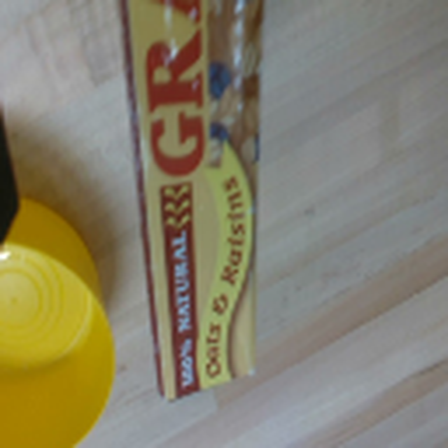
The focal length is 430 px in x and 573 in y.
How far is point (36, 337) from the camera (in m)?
0.280
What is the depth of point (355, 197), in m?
0.300
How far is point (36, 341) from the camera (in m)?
0.280
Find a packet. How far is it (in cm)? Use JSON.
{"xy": [194, 64], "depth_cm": 10.9}
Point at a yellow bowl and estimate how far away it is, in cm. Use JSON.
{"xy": [57, 355], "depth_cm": 28.7}
